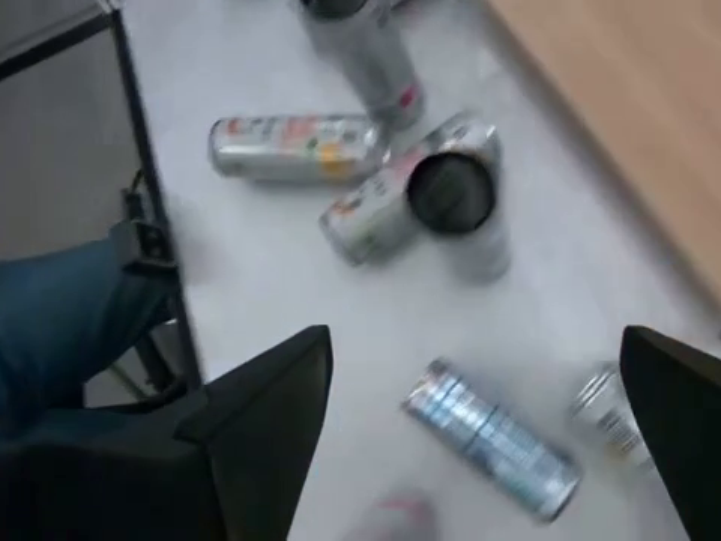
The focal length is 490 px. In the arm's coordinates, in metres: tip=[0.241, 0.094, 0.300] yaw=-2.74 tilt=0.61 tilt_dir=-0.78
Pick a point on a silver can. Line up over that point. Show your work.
Silver can: at (367, 223)
Spot straight below the gripper: (541, 365)
Offset right in the image ≈ -0.129 m
Offset up in the image ≈ 0.110 m
Image right, in the arm's axes = (cos(yaw), sin(yaw)) = (cos(-2.74), sin(-2.74)) = (-0.920, -0.391)
Image up, in the arm's axes = (-sin(yaw), cos(yaw)) = (0.391, -0.920)
Move = offset right × image right + offset up × image up = -0.129 × (-0.920, -0.391) + 0.110 × (0.391, -0.920) = (0.162, -0.051) m
Goal = tip + move = (0.241, 0.094) + (0.162, -0.051) = (0.403, 0.043) m
Distance to move = √(0.162² + (-0.051)²) = 0.170 m
Lined up before moving (within 0.02 m)? 0.170 ≥ 0.02, so no
